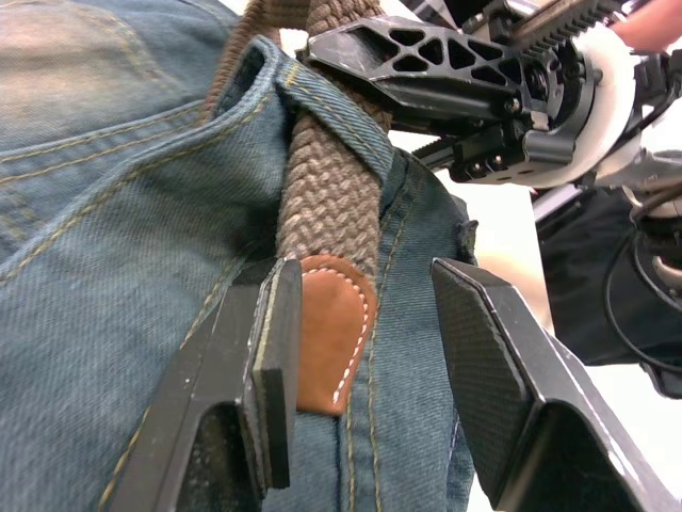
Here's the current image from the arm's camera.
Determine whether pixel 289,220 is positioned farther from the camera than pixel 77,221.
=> yes
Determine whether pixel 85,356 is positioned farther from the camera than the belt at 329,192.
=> no
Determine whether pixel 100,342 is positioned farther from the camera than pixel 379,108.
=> no
